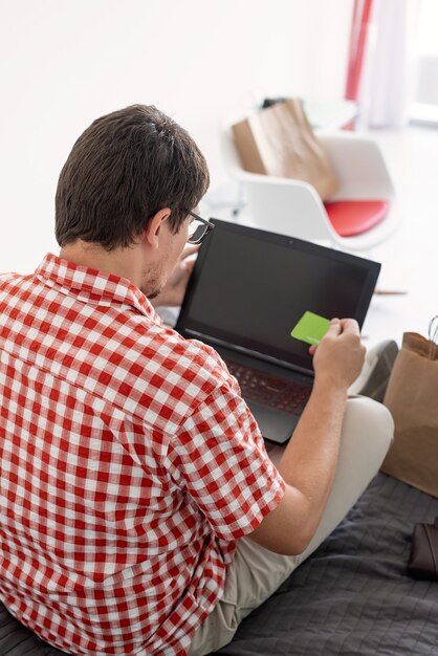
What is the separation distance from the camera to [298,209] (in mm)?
3203

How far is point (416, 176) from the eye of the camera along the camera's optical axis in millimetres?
4992

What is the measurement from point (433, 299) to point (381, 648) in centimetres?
243

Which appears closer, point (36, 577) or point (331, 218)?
point (36, 577)

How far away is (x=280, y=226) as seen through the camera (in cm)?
333

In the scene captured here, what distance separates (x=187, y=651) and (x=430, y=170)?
425 cm

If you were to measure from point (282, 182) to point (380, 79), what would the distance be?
9.41 feet

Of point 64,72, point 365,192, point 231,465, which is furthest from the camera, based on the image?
point 365,192

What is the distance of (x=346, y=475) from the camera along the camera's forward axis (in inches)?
62.3

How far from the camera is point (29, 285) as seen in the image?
4.02ft

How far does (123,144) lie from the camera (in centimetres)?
117

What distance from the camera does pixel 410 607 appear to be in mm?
1463

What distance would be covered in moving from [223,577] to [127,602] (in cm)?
21

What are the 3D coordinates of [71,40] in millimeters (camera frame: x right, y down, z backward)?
(-532, -1040, -2959)

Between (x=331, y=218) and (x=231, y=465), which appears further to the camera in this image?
(x=331, y=218)

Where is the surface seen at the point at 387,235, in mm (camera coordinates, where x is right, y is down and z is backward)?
(680, -375, -3307)

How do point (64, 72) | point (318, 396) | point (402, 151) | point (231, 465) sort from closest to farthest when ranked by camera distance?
1. point (231, 465)
2. point (318, 396)
3. point (64, 72)
4. point (402, 151)

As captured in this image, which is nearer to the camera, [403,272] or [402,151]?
[403,272]

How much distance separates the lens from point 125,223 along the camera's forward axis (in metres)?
1.17

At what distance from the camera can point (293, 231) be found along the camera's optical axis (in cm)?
328

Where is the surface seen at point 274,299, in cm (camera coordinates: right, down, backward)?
(12, -7, -185)

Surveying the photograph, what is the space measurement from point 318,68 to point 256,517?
4322 mm

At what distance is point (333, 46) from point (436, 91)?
104 centimetres
